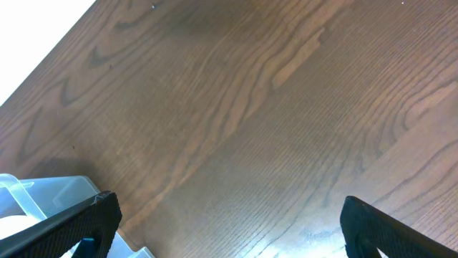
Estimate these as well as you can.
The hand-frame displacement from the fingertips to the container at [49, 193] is 255 millimeters left, 151 millimeters down and 187 millimeters forward.
